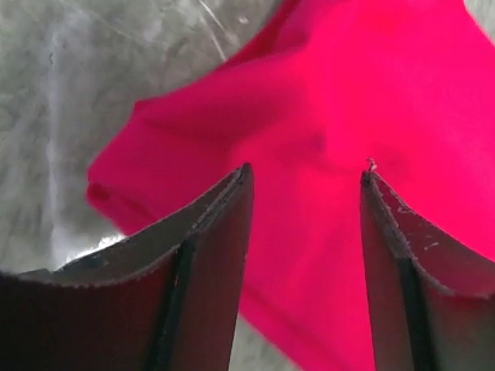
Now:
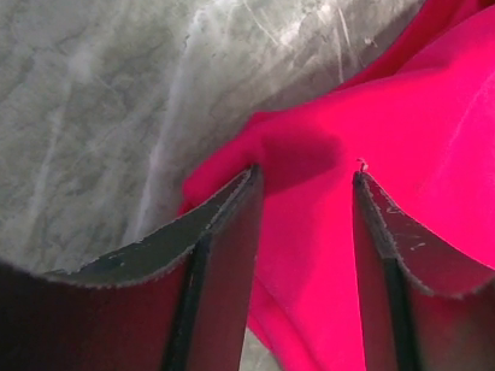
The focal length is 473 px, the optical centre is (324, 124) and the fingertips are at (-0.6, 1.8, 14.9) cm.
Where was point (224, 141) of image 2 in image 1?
[116, 130]
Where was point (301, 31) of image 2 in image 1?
[165, 27]
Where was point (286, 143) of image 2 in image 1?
[179, 122]
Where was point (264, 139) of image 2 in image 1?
[154, 122]
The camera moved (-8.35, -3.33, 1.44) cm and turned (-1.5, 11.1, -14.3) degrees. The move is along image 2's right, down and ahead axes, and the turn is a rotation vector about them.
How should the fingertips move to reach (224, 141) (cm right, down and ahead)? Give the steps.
In image 1: (116, 130)
Lens distortion: small
With the camera's turn undone = (116, 130) rotated by (1.5, -11.1, 14.3) degrees = (3, 48)
Disparity in x = 3 - 224 = -221 px
Pixels from centre = 3 - 324 = -321 px
Depth = (focal length * move right - pixels from centre * move ahead) / disparity = (473 * (-8.35) - (-321) * 1.44) / (-221) = (-3949.55 - (-462.24)) / (-221) = -3487.31 / (-221) = 15.8 cm
Right of the camera = (x - centre x) * depth / focal length = (224 - 324) * 15.8 / 473 = -3.3 cm
Down from the camera = (y - centre y) * depth / focal length = (141 - 124) * 15.8 / 473 = 0.6 cm
From the fingertips = (right, down, depth) - fingertips = (-3.3, 0.6, 15.8) - (-0.6, 1.8, 14.9) = (-2.7, -1.2, 0.9) cm
Between the fingers? maybe
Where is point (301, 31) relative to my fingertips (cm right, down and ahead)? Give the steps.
In image 1: (165, 27)
Lens distortion: small
With the camera's turn undone = (165, 27) rotated by (1.5, -11.1, 14.3) degrees = (88, -47)
Disparity in x = 88 - 301 = -213 px
Pixels from centre = 88 - 324 = -236 px
Depth = (focal length * move right - pixels from centre * move ahead) / disparity = (473 * (-8.35) - (-236) * 1.44) / (-213) = (-3949.55 - (-339.84)) / (-213) = -3609.71 / (-213) = 16.9 cm
Right of the camera = (x - centre x) * depth / focal length = (301 - 324) * 16.9 / 473 = -0.8 cm
Down from the camera = (y - centre y) * depth / focal length = (31 - 124) * 16.9 / 473 = -3.3 cm
From the fingertips = (right, down, depth) - fingertips = (-0.8, -3.3, 16.9) - (-0.6, 1.8, 14.9) = (-0.2, -5.1, 2.0) cm
Between the fingers? no
